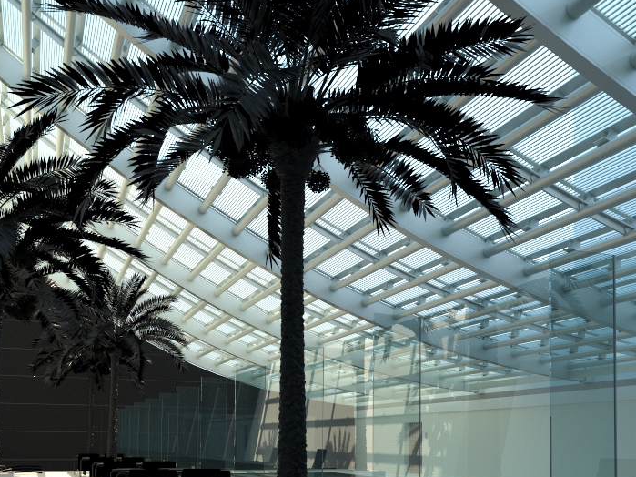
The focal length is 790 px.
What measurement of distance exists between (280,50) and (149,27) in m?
1.25

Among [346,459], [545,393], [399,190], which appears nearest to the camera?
[545,393]

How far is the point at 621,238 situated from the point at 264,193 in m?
7.65

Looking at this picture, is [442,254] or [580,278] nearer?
[580,278]

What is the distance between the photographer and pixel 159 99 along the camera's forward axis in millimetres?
16238

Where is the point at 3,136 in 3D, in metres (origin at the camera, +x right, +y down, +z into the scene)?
(-9.07, -2.84, 24.33)

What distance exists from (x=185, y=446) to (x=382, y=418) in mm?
11359

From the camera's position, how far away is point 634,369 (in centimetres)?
495

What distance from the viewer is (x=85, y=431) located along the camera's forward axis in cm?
3554

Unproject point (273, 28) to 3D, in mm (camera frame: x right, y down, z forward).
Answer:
(-399, -1862, 7802)

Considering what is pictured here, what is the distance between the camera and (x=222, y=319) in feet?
93.9

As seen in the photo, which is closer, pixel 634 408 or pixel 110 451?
pixel 634 408

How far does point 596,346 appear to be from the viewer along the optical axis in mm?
5114

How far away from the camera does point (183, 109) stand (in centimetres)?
771

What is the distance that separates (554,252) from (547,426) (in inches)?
55.6

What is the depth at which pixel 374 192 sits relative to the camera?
33.7 feet

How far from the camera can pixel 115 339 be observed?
83.9ft

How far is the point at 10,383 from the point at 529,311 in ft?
109

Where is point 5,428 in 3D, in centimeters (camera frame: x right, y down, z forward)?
(-1376, 826, 3445)

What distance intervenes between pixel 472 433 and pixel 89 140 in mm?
15090

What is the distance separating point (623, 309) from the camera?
5142 millimetres

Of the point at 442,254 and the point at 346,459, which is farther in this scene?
the point at 442,254

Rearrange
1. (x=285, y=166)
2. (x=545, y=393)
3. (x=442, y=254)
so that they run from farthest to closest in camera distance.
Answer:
(x=442, y=254) → (x=285, y=166) → (x=545, y=393)
